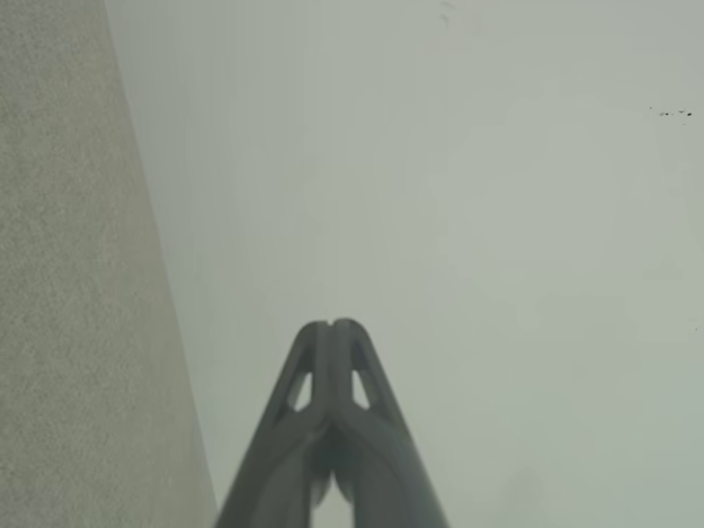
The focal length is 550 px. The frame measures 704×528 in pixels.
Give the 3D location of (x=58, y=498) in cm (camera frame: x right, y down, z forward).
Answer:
(-13.1, 10.4, 23.7)

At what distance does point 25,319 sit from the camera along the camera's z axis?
0.721 feet

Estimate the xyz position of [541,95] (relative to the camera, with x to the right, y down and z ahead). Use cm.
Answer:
(19.3, -17.3, 57.3)

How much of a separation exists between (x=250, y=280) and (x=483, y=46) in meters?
0.378

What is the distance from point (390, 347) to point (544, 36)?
0.415 m

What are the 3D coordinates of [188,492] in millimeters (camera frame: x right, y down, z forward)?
(-124, 173, 405)

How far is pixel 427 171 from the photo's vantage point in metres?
0.619

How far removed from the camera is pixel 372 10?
533 millimetres

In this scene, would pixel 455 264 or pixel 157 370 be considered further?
pixel 455 264

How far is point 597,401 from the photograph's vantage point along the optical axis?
79.3 centimetres

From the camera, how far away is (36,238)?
228 mm

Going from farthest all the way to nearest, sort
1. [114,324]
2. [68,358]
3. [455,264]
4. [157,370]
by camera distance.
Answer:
[455,264]
[157,370]
[114,324]
[68,358]

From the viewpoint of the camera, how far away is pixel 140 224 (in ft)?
1.107

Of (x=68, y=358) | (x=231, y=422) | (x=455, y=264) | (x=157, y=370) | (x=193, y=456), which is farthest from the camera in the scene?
(x=231, y=422)

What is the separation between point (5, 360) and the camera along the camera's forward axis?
206 mm

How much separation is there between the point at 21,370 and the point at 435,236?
50.7 cm

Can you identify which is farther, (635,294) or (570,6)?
(635,294)

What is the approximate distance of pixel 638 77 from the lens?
562 millimetres

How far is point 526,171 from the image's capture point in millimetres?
617

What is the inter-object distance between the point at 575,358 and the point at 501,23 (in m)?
0.452

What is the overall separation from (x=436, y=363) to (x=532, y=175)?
0.293 m

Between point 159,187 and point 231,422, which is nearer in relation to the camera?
point 159,187

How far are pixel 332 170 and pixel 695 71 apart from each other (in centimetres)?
38.3
